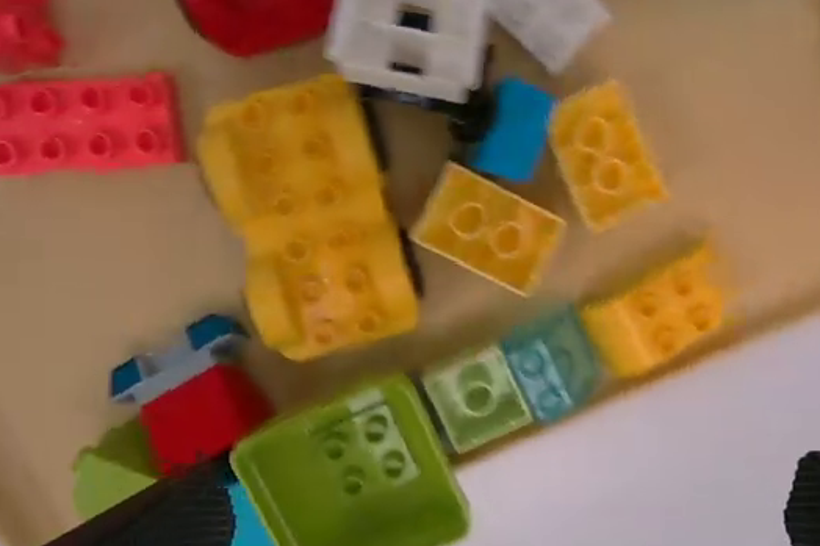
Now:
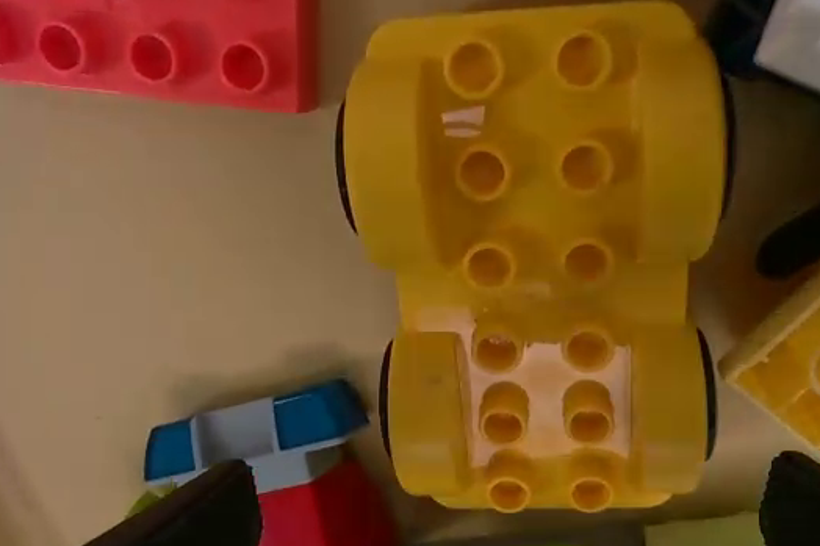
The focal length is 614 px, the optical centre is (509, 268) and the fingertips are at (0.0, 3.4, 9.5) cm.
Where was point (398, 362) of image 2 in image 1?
[249, 274]
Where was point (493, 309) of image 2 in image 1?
[290, 232]
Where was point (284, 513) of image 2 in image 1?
[201, 386]
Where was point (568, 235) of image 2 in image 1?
[315, 185]
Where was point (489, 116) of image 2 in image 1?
[264, 138]
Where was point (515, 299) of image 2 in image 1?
[301, 225]
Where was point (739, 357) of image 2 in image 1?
[418, 228]
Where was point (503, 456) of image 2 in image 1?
[317, 316]
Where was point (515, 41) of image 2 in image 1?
[270, 101]
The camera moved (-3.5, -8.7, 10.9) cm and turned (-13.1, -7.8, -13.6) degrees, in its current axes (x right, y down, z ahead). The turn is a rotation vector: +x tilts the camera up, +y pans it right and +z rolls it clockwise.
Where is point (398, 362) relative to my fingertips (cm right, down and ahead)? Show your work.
In image 1: (249, 274)
Lens distortion: small
Corrected for the turn = (249, 274) rotated by (13.1, 7.8, 13.6) degrees = (358, 84)
Parallax in y = 84 - 362 = -278 px
Pixels from centre = 84 - 268 = -184 px
Depth = (focal length * move down - pixels from centre * move ahead) / parallax = (614 * (-8.7) - (-184) * 10.9) / (-278) = (-5341.8 - (-2005.6)) / (-278) = -3336.2 / (-278) = 12.0 cm
Right of the camera = (x - centre x) * depth / focal length = (398 - 509) * 12.0 / 614 = -2.2 cm
Down from the camera = (y - centre y) * depth / focal length = (362 - 268) * 12.0 / 614 = 1.8 cm
Offset = (right, down, depth) - fingertips = (-2.2, 1.8, 12.0) - (0.0, 3.4, 9.5) = (-2.2, -1.6, 2.5) cm
Between the fingers? no
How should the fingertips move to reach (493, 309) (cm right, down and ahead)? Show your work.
In image 1: (290, 232)
Lens distortion: small
Corrected for the turn = (290, 232) rotated by (13.1, 7.8, 13.6) degrees = (403, 50)
Parallax in y = 50 - 309 = -259 px
Pixels from centre = 50 - 268 = -218 px
Depth = (focal length * move down - pixels from centre * move ahead) / parallax = (614 * (-8.7) - (-218) * 10.9) / (-259) = (-5341.8 - (-2376.2)) / (-259) = -2965.6 / (-259) = 11.5 cm
Right of the camera = (x - centre x) * depth / focal length = (493 - 509) * 11.5 / 614 = -0.3 cm
Down from the camera = (y - centre y) * depth / focal length = (309 - 268) * 11.5 / 614 = 0.8 cm
Offset = (right, down, depth) - fingertips = (-0.3, 0.8, 11.5) - (0.0, 3.4, 9.5) = (-0.3, -2.6, 2.0) cm
Between the fingers? no
